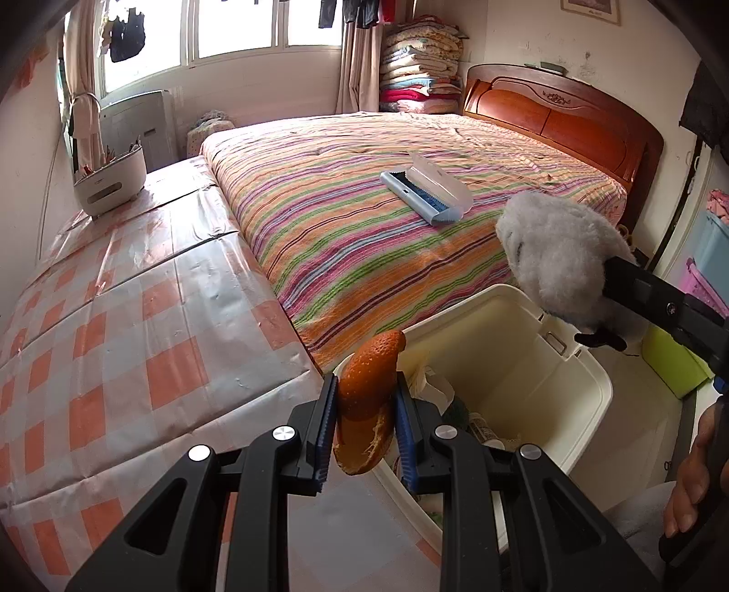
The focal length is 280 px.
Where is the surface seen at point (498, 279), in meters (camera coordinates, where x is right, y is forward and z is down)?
(0.204, 0.390, -0.046)

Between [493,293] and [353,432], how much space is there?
0.702 ft

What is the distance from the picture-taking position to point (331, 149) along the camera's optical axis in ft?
1.99

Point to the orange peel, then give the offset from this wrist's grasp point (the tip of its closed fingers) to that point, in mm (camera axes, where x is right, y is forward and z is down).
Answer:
(367,401), offset (1, -26, 1)

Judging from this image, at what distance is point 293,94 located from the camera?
196.8 centimetres

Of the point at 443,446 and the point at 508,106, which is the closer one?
the point at 443,446

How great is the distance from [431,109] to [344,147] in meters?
1.92

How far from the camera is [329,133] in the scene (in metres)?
0.77

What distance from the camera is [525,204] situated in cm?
9.9

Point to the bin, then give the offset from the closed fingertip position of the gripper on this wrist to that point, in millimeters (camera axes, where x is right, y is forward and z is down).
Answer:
(588, 401), offset (214, 63, 53)

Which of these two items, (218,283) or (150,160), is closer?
(218,283)

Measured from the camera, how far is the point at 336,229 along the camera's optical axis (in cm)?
32.6

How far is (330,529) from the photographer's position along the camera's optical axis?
12.0 cm

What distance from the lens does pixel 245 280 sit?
0.871 feet

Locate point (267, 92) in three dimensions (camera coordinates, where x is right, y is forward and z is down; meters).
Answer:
(-0.868, 1.827, -1.938)

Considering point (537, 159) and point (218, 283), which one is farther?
point (537, 159)

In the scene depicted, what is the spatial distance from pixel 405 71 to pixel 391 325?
2.62 meters

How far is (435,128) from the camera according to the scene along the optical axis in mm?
1038

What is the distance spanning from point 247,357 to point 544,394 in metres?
0.30
